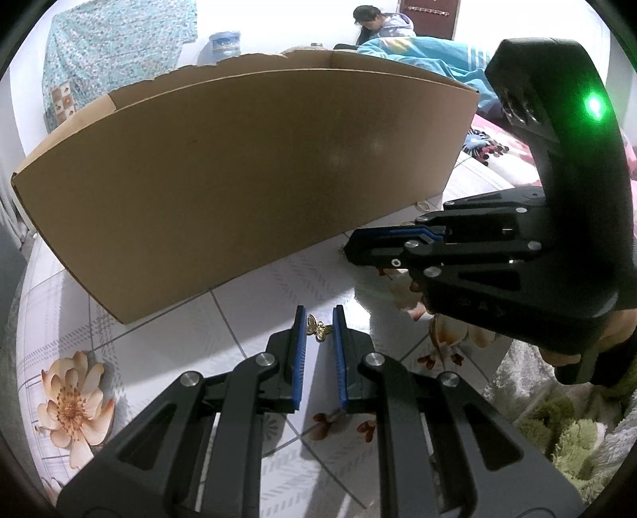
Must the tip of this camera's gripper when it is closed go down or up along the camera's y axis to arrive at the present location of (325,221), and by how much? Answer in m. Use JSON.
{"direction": "up", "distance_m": 0.056}

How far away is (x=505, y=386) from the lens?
0.10 m

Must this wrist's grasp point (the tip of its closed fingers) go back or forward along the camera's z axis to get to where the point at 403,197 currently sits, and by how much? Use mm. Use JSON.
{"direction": "forward", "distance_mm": 56}

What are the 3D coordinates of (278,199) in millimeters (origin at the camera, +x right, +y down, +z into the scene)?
(-21, -27, 118)

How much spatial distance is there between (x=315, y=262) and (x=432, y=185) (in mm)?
131

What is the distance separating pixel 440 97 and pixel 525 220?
9.2 cm

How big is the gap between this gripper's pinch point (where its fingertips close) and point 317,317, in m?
0.003

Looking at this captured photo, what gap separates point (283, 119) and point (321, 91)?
0.02m

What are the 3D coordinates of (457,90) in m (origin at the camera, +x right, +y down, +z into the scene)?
(0.093, -0.112, 0.119)

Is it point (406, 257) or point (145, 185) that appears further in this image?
point (406, 257)

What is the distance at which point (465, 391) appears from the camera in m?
0.06

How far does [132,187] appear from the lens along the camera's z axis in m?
0.07

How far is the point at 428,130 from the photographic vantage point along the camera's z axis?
138 mm

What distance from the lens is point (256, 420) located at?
0.06 meters

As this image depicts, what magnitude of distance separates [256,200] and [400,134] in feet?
0.30

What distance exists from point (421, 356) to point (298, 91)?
5.58 inches

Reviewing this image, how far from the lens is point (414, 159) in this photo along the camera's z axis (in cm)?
15.5

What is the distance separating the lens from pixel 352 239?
5.95 inches

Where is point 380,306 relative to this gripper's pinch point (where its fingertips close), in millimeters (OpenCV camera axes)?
(36, -4, 9)

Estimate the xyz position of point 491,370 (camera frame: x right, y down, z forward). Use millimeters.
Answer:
(105, 72, 111)

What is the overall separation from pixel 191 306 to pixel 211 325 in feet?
0.06

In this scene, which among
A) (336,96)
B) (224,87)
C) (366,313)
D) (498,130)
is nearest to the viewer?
(224,87)

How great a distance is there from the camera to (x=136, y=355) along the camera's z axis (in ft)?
0.34

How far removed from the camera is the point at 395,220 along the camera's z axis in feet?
0.62

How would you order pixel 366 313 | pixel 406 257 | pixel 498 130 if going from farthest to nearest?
pixel 498 130, pixel 366 313, pixel 406 257

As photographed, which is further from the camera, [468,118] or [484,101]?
[484,101]

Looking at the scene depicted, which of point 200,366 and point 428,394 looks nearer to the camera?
point 428,394
